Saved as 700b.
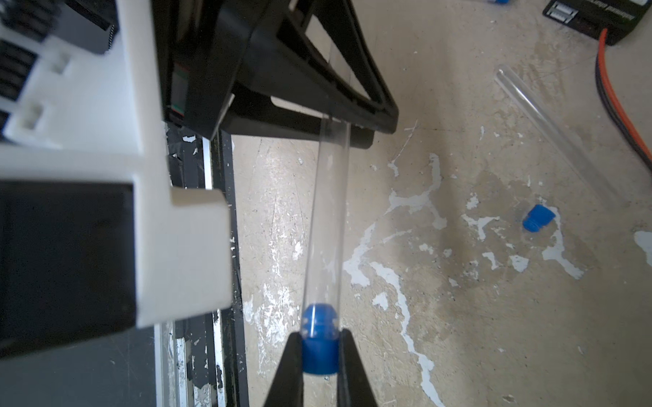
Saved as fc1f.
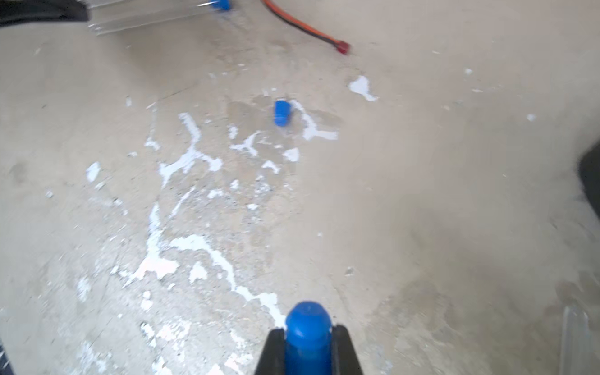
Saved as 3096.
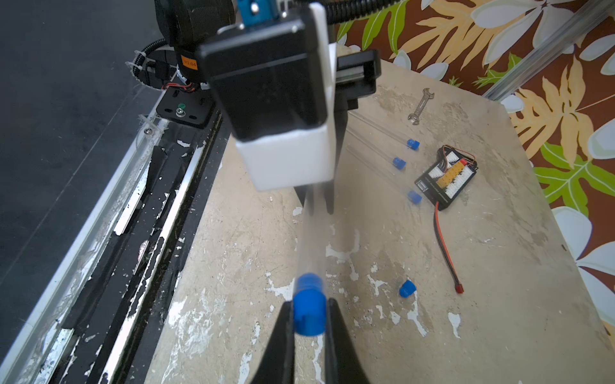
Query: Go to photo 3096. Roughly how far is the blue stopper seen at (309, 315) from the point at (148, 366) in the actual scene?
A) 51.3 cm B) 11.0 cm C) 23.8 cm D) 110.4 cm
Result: C)
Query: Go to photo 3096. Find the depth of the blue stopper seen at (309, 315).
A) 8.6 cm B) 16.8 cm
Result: A)
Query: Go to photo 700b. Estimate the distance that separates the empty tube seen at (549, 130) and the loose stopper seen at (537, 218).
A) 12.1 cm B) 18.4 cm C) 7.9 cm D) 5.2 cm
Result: C)
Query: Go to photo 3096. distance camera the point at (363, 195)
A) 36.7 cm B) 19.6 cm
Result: A)
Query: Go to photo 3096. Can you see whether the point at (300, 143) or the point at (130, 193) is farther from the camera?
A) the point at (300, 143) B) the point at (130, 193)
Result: B)
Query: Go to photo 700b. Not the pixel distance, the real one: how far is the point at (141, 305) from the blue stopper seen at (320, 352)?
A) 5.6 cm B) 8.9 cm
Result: A)
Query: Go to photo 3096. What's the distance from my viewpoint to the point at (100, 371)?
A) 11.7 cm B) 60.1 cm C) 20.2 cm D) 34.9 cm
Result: C)
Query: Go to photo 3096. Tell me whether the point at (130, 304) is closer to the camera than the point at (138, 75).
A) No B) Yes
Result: B)
